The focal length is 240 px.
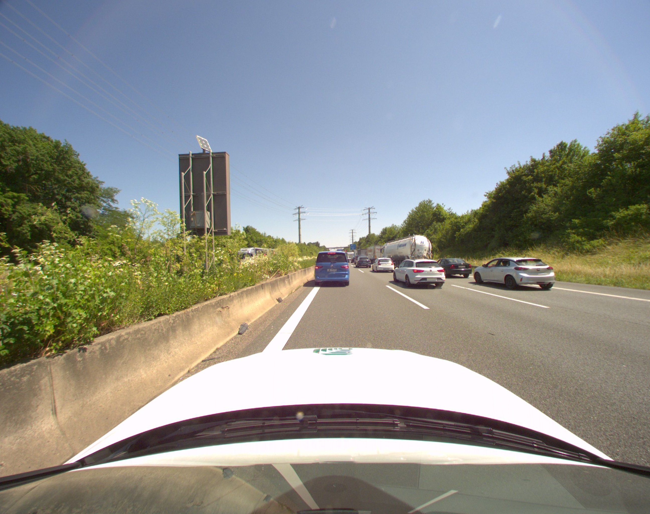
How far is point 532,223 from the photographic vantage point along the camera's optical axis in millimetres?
25824

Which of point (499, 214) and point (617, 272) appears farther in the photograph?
point (499, 214)

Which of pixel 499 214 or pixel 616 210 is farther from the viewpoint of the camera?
pixel 499 214

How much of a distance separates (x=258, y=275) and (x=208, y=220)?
2538 millimetres

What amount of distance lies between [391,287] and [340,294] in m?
3.14

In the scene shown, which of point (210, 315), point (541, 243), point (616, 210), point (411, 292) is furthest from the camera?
point (541, 243)

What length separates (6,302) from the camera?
5.69ft

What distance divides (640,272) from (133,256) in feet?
64.7

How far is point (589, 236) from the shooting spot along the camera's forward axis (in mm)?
19493

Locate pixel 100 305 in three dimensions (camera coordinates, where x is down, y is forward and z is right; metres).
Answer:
(0.47, 2.34, -2.20)

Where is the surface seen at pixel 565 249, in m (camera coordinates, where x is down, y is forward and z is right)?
(-0.48, 20.69, 20.06)

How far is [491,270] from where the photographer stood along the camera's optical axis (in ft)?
40.8

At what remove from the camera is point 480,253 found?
3160 centimetres

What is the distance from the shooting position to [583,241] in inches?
753

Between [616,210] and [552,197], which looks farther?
[552,197]

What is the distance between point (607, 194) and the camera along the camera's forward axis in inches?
780

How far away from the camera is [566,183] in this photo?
2441 cm

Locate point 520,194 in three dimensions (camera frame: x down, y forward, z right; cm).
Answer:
(-683, 2778, 2185)

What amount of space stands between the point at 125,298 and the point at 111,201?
69.1 m

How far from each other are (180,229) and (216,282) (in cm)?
136

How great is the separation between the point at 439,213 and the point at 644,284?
49.9 meters

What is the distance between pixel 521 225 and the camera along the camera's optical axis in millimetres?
27015

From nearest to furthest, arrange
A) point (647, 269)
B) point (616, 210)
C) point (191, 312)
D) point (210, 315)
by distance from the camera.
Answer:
point (191, 312) < point (210, 315) < point (647, 269) < point (616, 210)
